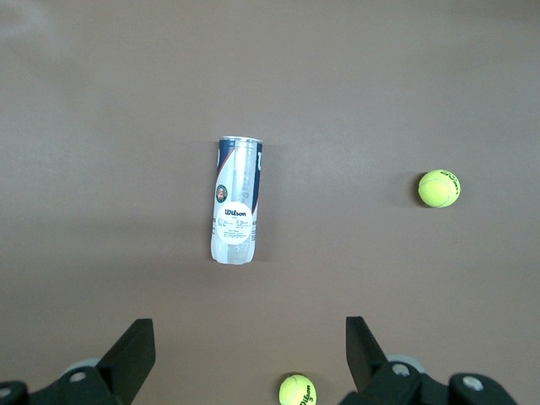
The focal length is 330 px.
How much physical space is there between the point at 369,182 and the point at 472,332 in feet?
1.175

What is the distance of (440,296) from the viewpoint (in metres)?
0.622

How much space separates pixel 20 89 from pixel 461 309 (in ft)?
2.992

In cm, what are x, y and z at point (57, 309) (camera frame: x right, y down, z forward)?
(-40.1, 19.8, 60.6)

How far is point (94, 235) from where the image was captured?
1.964 ft

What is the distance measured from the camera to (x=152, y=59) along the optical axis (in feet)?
1.900

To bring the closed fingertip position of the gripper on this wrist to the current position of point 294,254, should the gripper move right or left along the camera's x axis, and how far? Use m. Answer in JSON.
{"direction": "right", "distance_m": 0.054}

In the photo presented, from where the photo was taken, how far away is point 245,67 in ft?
1.917

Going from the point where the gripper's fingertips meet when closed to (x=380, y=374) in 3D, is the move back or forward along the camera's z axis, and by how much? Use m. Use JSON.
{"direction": "back", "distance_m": 0.060}

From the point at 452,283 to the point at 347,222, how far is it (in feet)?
0.782

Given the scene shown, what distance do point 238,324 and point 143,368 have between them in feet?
1.660

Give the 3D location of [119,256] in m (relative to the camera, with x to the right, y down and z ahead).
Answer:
(-0.283, 0.097, 0.603)

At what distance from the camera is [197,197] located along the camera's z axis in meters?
0.600

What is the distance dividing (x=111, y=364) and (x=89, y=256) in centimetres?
56.5

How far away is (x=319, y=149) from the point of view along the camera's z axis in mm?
598

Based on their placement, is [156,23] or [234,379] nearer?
[156,23]

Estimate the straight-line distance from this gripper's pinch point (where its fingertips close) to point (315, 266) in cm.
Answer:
46.2

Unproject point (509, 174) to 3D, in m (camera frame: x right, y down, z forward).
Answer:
(0.446, -0.056, 0.607)

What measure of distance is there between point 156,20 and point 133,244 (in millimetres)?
404

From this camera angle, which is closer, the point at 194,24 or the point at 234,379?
the point at 194,24

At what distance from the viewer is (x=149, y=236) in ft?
1.975

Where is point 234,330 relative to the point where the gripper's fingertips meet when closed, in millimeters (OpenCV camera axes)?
(-61, 180, 454)

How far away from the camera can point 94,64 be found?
577 millimetres

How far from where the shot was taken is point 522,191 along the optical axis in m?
0.610

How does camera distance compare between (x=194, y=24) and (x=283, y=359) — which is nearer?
(x=194, y=24)
